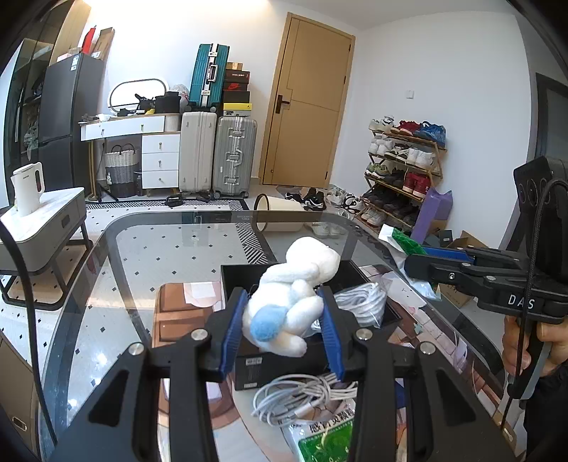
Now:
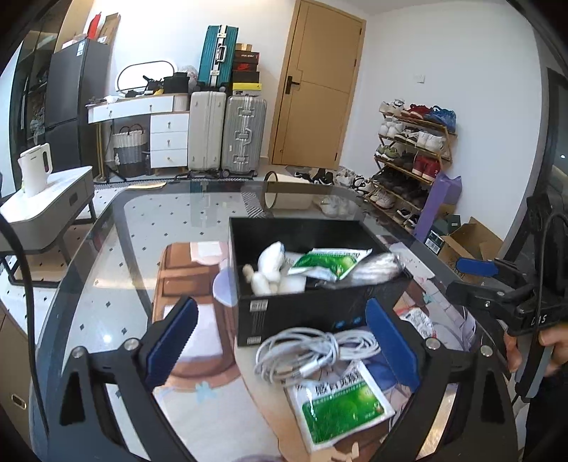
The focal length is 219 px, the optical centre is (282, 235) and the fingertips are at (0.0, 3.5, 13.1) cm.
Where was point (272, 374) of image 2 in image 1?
[269, 416]
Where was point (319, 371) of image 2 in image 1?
[313, 410]
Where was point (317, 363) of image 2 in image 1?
[311, 405]
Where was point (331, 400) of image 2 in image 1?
[325, 437]
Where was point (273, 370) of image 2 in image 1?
[270, 413]
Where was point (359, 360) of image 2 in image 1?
[351, 399]
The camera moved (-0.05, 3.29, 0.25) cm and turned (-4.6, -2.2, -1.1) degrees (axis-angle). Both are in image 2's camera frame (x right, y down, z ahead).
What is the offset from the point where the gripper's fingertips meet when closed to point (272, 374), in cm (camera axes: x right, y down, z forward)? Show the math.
Same point in image 1: (269, 416)
Lens distortion: too large to triangulate
Depth: about 14.9 cm
Right of the camera: about -0.8 cm
Down from the camera: about 11.0 cm
From the fingertips = (right, down, depth) - fingertips = (-0.8, 11.0, 14.9) - (0.0, 3.5, 13.1) = (-0.8, 7.5, 1.8) cm
Between the fingers? no
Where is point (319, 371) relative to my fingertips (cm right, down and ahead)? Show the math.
Same point in image 1: (313, 410)
Lens distortion: too large to triangulate
Depth: about 17.3 cm
Right of the camera: about 3.4 cm
Down from the camera: about 12.6 cm
From the fingertips = (right, down, depth) - fingertips = (3.4, 12.6, 17.3) - (0.0, 3.5, 13.1) = (3.4, 9.1, 4.2) cm
Between the fingers? no
